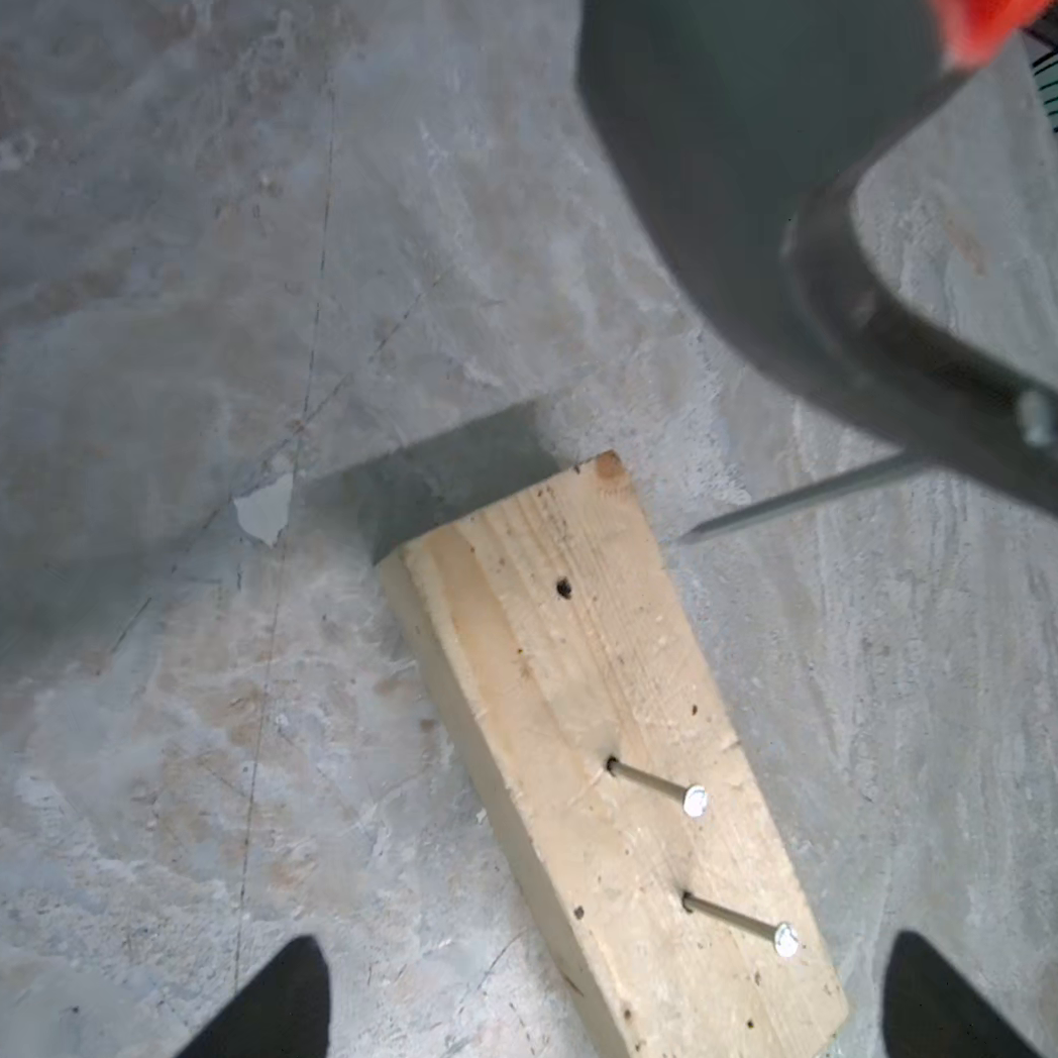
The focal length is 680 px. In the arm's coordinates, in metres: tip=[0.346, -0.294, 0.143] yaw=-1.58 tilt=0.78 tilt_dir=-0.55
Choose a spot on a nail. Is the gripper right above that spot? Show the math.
Nail: pixel (760, 929)
Going straight down, the gripper lands at: (407, 819)
Offset right in the image ≈ 0.079 m
Offset up in the image ≈ -0.022 m
Image right, in the arm's axes = (cos(yaw), sin(yaw)) = (cos(-1.58), sin(-1.58)) = (-0.009, -1.000)
Image up, in the arm's axes = (-sin(yaw), cos(yaw)) = (1.000, -0.009)
Move = offset right * image right + offset up * image up = 0.079 * (-0.009, -1.000) + (-0.022) * (1.000, -0.009) = (-0.023, -0.079) m
Goal = tip + move = (0.346, -0.294) + (-0.023, -0.079) = (0.323, -0.373) m
Length of the move = sqrt((-0.023)^2 + (-0.079)^2) = 0.082 m
Lined up (within 0.02 m)? 0.082 >= 0.02, so no
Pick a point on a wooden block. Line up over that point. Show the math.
Wooden block: pixel (531, 597)
Going straight down, the gripper lands at: (407, 819)
Offset right in the image ≈ 0.024 m
Offset up in the image ≈ 0.062 m
Image right, in the arm's axes = (cos(yaw), sin(yaw)) = (cos(-1.58), sin(-1.58)) = (-0.009, -1.000)
Image up, in the arm's axes = (-sin(yaw), cos(yaw)) = (1.000, -0.009)
Move = offset right * image right + offset up * image up = 0.024 * (-0.009, -1.000) + 0.062 * (1.000, -0.009) = (0.062, -0.025) m
Goal = tip + move = (0.346, -0.294) + (0.062, -0.025) = (0.408, -0.319) m
Length of the move = sqrt(0.062^2 + (-0.025)^2) = 0.067 m
Already lined up (within 0.02 m)? 0.067 >= 0.02, so no
